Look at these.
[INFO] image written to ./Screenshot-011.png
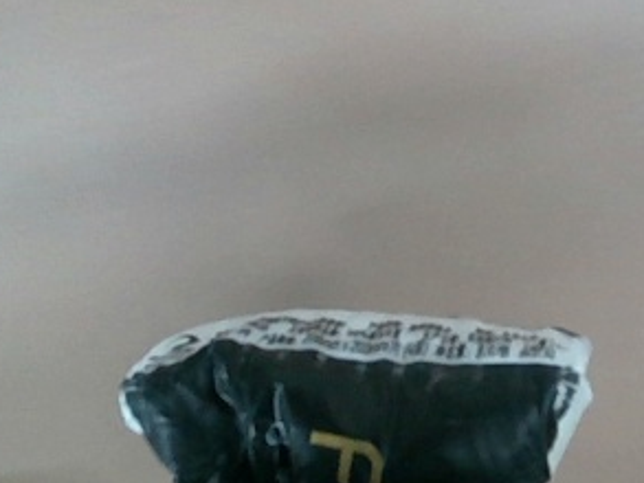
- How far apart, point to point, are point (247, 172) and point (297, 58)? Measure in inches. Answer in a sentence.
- The real-world distance between point (247, 172) and point (297, 58) is approximately 2.0 inches.
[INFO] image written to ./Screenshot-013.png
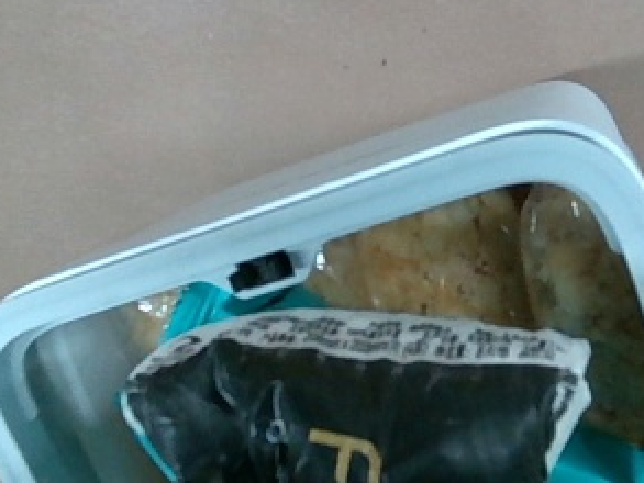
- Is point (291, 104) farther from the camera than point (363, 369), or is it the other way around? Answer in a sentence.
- Between point (291, 104) and point (363, 369), the one lying at greater depth is point (291, 104).
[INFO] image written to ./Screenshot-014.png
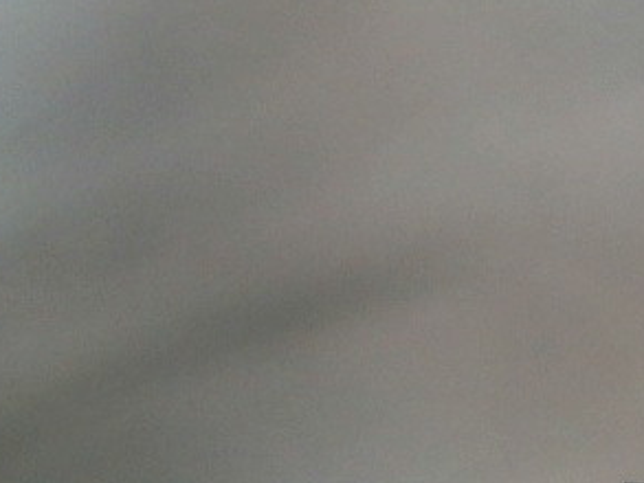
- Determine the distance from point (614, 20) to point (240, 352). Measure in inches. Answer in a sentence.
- The straight-line distance between point (614, 20) and point (240, 352) is 7.2 inches.
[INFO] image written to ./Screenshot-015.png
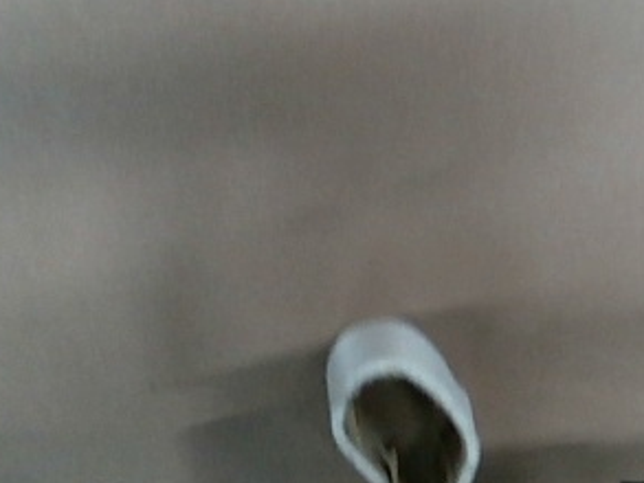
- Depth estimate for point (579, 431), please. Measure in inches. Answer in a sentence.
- The camera is separated from point (579, 431) by 6.2 inches.
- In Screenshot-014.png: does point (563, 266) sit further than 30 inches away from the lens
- No.
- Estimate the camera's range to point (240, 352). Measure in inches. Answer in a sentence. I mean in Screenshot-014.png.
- Point (240, 352) lies at roughly 13.1 inches from the camera.
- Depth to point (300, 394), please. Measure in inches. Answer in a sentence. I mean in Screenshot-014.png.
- Looking through the camera, point (300, 394) is about 13.4 inches away.
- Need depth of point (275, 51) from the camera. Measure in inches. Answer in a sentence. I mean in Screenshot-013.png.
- Point (275, 51) lies at roughly 10.7 inches from the camera.
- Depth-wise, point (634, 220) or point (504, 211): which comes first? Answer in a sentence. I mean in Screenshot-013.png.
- Between point (504, 211) and point (634, 220), the nearer to the camera turns out to be point (634, 220).
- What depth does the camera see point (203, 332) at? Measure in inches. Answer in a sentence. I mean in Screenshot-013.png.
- Point (203, 332) is at a depth of 5.3 inches.
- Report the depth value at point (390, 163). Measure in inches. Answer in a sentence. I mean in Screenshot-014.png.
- Point (390, 163) has a depth from the camera of 11.5 inches.
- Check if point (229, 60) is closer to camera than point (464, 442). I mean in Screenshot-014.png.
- Yes.
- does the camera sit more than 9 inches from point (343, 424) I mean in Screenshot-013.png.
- No.
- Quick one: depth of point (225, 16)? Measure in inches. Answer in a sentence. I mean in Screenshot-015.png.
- Point (225, 16) lies at roughly 5.4 inches from the camera.
